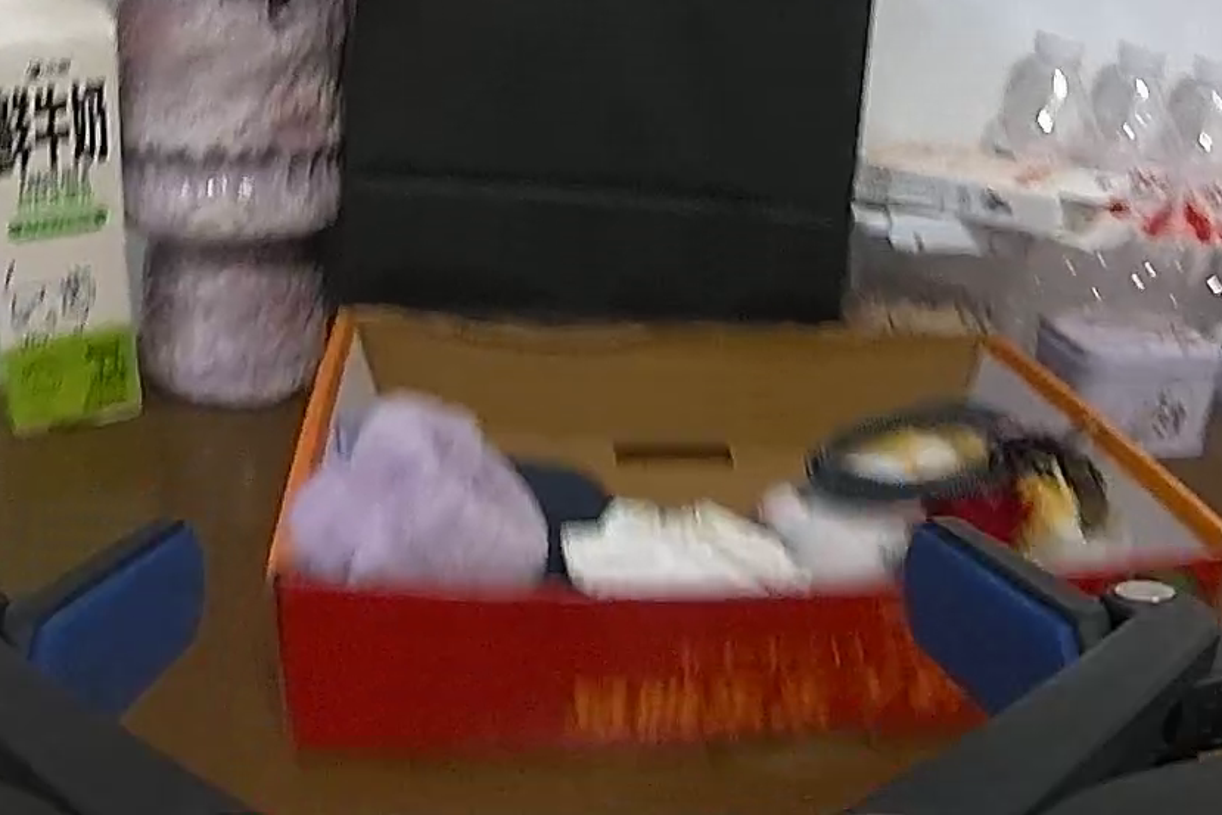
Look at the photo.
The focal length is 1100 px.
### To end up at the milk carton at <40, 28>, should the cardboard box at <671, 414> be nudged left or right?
left

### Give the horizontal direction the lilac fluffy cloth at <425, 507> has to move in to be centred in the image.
right

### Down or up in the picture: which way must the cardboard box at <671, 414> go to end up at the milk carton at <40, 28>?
up

